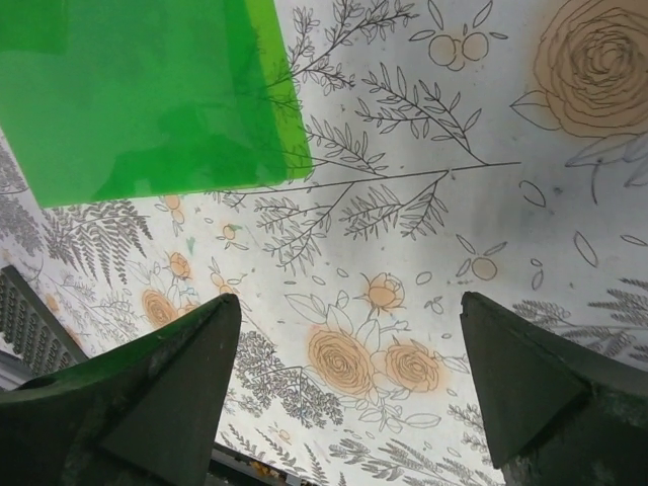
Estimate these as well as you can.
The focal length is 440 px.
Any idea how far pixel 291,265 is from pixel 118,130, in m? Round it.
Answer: 0.13 m.
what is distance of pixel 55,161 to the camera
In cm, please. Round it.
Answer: 29 cm.
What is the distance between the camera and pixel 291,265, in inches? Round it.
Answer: 9 in.
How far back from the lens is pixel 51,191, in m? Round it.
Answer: 0.31 m.
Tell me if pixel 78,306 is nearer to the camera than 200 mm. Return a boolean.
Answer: False
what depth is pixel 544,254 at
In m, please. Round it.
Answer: 0.14 m.
